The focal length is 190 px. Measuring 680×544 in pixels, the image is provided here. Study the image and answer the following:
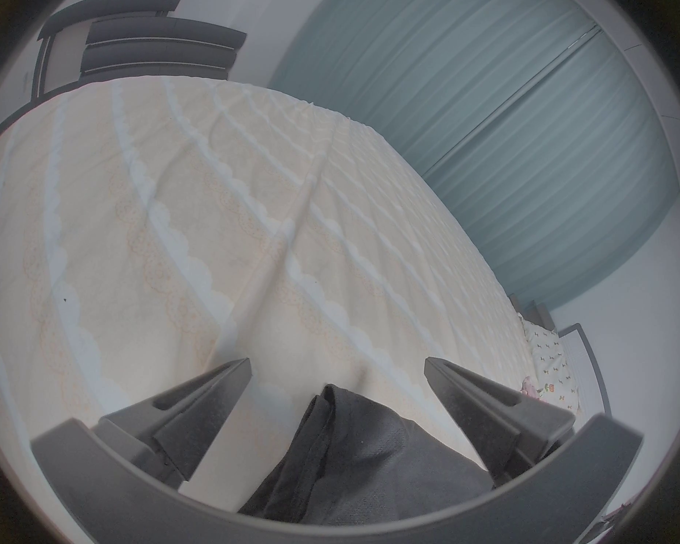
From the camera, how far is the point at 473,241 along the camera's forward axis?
50.50 inches

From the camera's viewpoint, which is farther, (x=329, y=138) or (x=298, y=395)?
(x=329, y=138)

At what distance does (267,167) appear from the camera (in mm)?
194

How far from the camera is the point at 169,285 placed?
8.6cm

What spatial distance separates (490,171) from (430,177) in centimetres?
43.4

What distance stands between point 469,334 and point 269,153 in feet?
1.419

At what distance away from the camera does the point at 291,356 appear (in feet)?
0.367

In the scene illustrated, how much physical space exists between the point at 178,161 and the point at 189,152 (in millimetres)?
21

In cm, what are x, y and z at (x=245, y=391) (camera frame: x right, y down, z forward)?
(-5.0, 6.5, 8.6)

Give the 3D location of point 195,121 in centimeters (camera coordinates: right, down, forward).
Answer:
(-17.5, -18.2, 15.5)

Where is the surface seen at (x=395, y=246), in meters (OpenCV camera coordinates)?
(0.081, -0.037, 0.273)

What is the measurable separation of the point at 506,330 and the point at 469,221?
0.943 m

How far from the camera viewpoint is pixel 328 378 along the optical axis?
11.9 centimetres

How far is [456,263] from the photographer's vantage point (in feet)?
1.532

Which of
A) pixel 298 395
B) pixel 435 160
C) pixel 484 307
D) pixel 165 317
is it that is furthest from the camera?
pixel 435 160

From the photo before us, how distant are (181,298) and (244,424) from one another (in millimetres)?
77

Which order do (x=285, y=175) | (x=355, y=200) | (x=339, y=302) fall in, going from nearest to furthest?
(x=339, y=302), (x=285, y=175), (x=355, y=200)

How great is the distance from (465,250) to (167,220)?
2.740 ft

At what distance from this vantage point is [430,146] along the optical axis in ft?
3.625

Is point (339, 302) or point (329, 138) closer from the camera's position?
point (339, 302)

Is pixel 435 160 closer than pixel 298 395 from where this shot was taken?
No

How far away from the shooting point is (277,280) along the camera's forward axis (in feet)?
0.436

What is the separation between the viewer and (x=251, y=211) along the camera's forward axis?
0.493 feet
